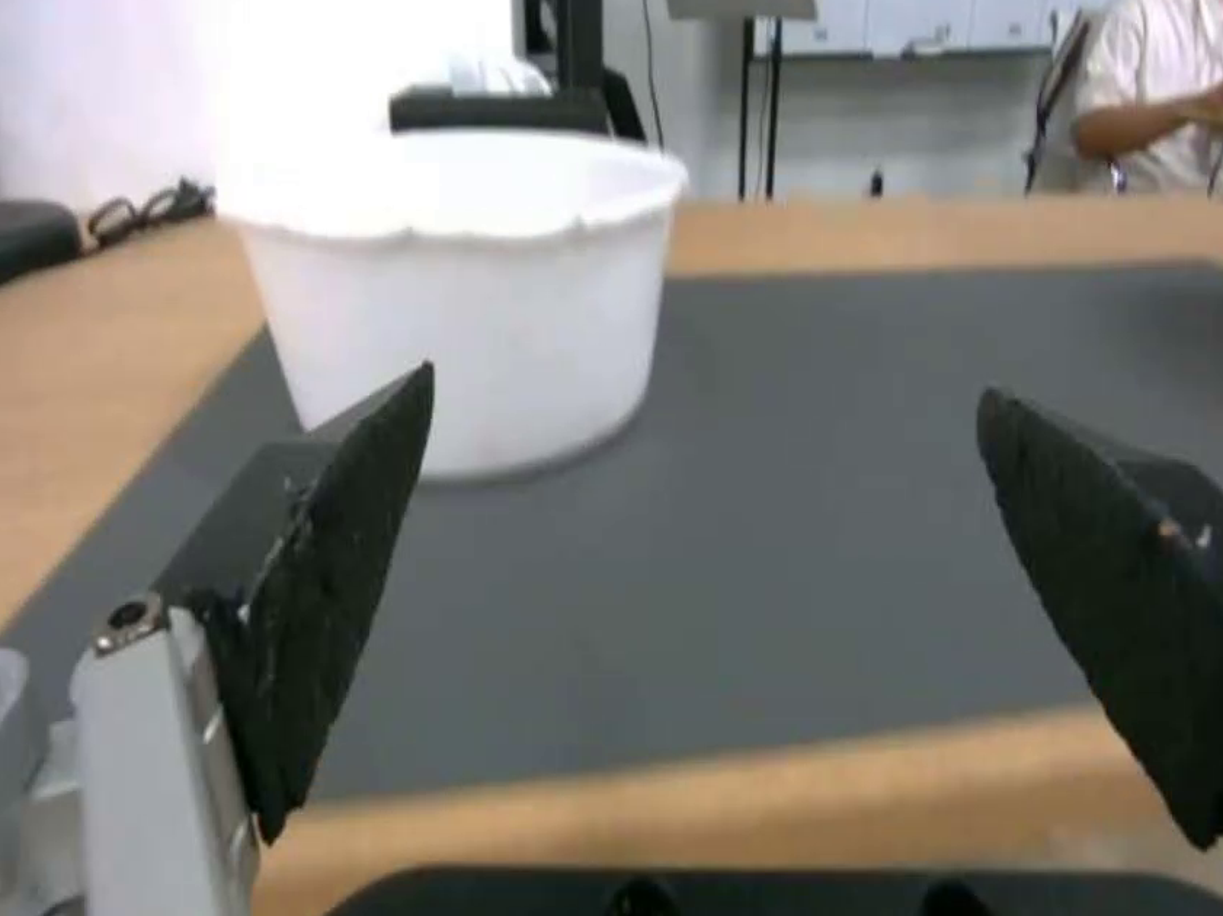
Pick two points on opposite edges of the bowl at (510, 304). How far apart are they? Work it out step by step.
Actual span ≈ 18.4 cm
Edges: (265, 304), (660, 304)
Apparent span = 660 − 265 = 395 px
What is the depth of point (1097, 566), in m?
0.095
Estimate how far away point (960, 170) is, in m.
3.211
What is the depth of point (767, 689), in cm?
24.2
